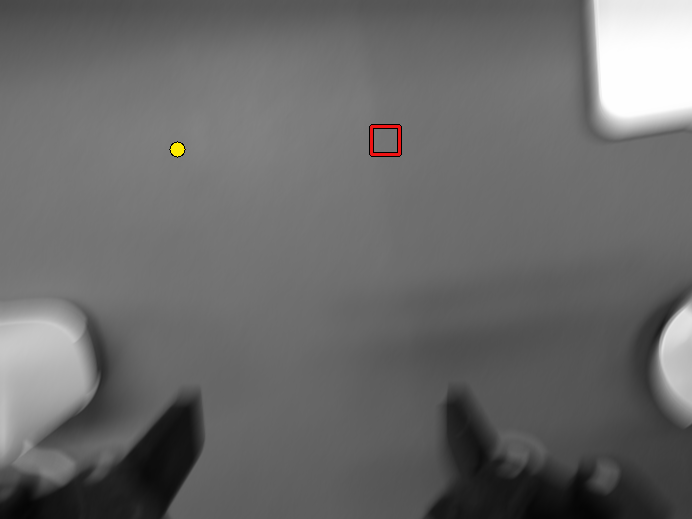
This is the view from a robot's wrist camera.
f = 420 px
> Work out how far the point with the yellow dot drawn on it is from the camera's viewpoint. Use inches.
20.0 inches.
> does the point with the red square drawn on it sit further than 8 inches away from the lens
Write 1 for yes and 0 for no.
1
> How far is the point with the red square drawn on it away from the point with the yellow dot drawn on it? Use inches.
9.9 inches.
